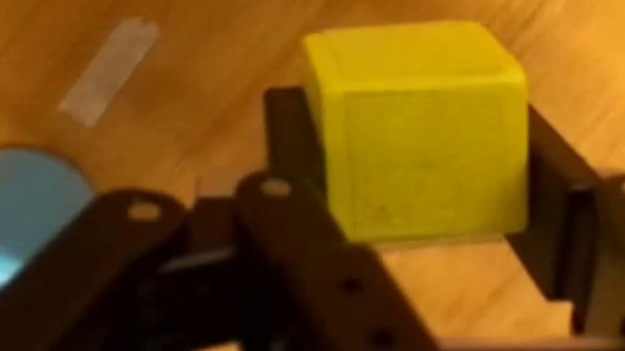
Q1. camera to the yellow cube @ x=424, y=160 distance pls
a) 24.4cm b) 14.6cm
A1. b)

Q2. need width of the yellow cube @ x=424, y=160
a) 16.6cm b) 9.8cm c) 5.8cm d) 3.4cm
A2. d)

